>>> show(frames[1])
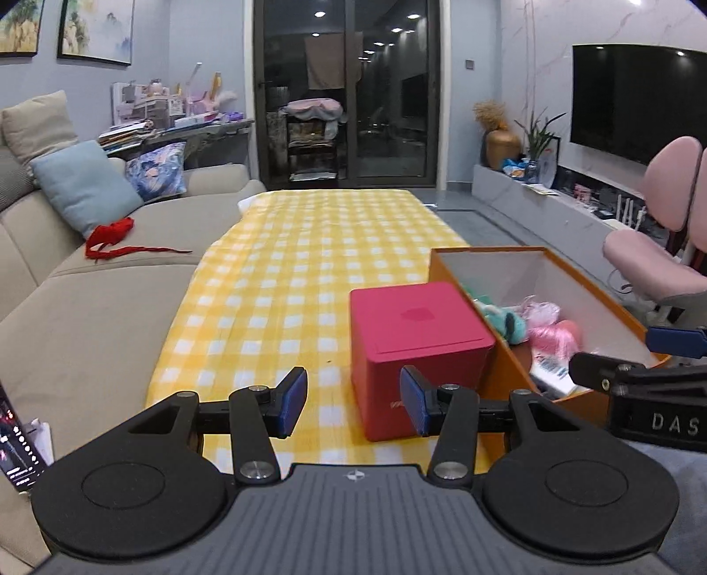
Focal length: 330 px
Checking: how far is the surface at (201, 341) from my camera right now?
17.9 inches
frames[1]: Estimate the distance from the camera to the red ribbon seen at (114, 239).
30.7 inches
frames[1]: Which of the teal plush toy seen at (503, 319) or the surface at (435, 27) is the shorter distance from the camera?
the teal plush toy seen at (503, 319)
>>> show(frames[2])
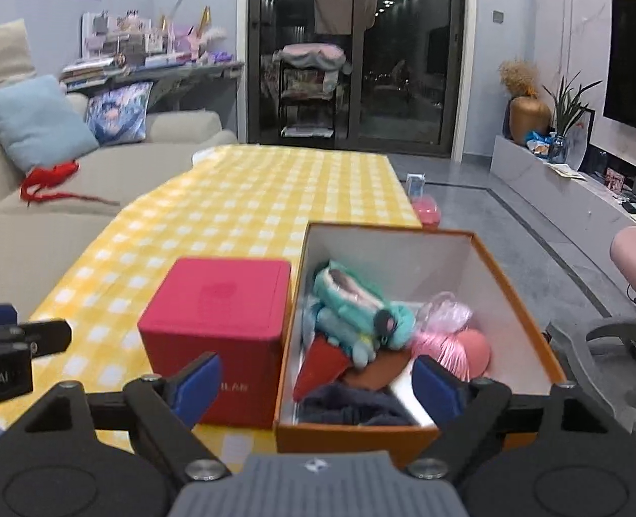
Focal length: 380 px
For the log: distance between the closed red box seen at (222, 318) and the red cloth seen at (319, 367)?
4.6 inches
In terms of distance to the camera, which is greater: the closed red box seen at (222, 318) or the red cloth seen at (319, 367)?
the red cloth
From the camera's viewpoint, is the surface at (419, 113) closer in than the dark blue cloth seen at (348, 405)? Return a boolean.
false
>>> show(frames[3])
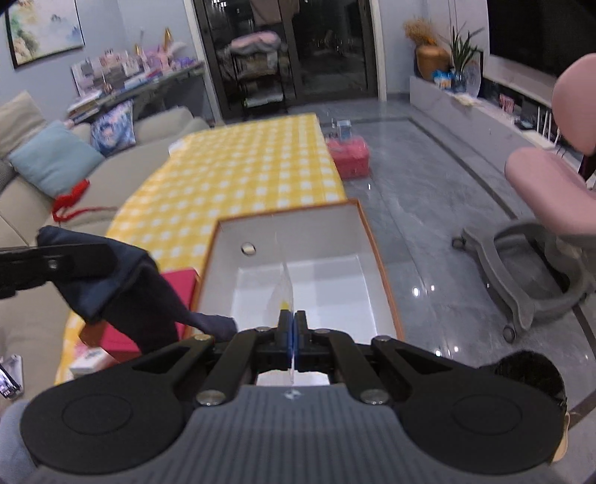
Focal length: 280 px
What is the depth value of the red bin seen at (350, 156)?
51.1 inches
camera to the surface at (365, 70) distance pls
94.3 inches
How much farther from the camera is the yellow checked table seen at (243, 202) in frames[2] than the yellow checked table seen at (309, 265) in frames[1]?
5.4 inches
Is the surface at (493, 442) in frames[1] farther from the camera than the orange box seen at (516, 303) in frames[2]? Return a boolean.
false
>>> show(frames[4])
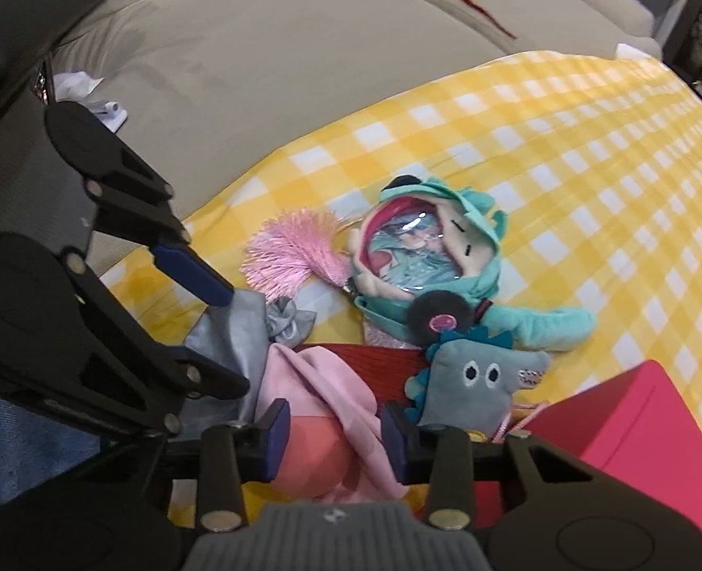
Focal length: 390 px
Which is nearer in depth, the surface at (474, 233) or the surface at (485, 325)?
the surface at (485, 325)
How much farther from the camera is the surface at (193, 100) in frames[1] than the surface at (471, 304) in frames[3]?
49.0 inches
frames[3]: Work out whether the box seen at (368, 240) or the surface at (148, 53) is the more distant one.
the surface at (148, 53)
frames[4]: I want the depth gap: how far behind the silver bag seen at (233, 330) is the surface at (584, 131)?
6.9 inches
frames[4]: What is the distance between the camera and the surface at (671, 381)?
4.6 inches
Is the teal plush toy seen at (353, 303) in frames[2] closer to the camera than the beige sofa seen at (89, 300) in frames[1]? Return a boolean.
true
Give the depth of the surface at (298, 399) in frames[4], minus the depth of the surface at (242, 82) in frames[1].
-79.7 inches
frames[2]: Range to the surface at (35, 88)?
40.8 inches
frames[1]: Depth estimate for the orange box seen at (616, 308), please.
12.9 inches
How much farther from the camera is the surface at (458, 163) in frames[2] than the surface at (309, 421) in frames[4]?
104.3 inches
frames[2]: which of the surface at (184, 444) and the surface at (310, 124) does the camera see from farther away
the surface at (310, 124)
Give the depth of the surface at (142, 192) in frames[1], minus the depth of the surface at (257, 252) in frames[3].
30.0 inches
